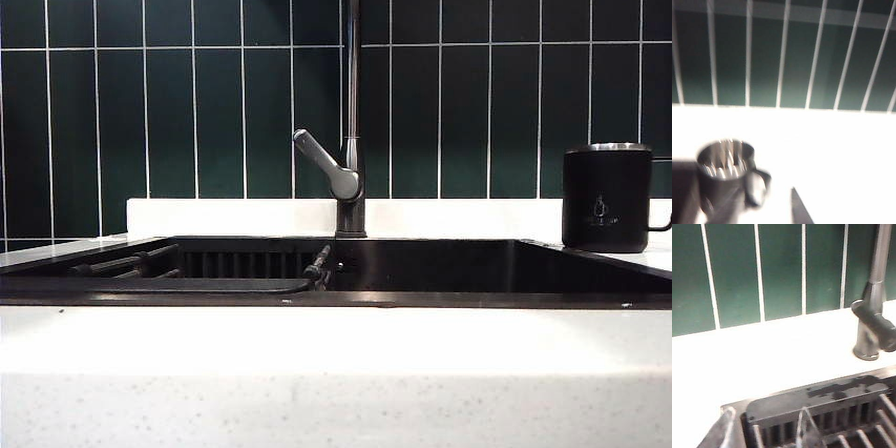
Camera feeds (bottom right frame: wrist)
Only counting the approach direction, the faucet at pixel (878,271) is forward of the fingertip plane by 14 in.
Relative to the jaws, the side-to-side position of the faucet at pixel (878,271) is 5 in right.
